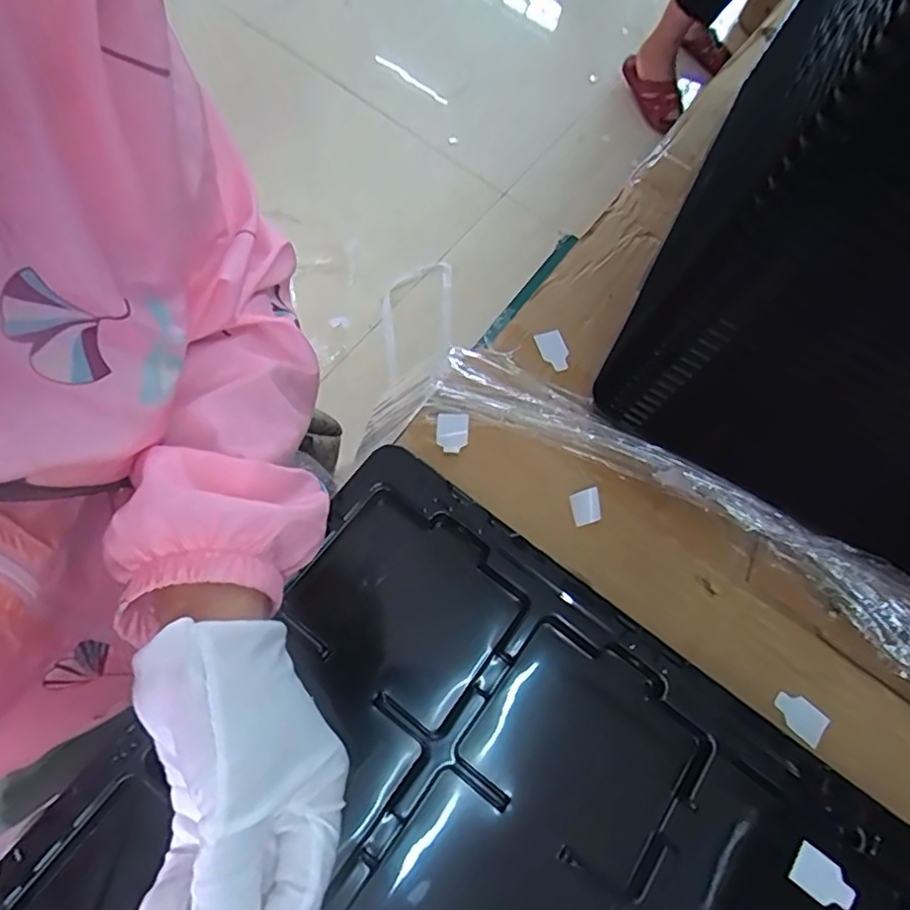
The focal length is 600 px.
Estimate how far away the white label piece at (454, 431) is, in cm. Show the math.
Edges: (452, 413), (452, 453)
Physical size ≈ 2.3 cm
Apparent size = 453 - 413 = 40 px
Depth = focal length × physical size / apparent size = 600 × 2.3 / 40 = 34.5 cm
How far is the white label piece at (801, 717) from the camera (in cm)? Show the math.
Edges: (775, 697), (823, 735)
Physical size ≈ 3.2 cm
Apparent size = √((823 - 775)² + (735 - 697)²) = 61 px
Depth = focal length × physical size / apparent size = 600 × 3.2 / 61 = 31.5 cm
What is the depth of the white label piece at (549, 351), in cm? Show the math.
Edges: (543, 332), (563, 371)
Physical size ≈ 2.8 cm
Apparent size = √((563 - 543)² + (371 - 332)²) = 44 px
Depth = focal length × physical size / apparent size = 600 × 2.8 / 44 = 38.2 cm
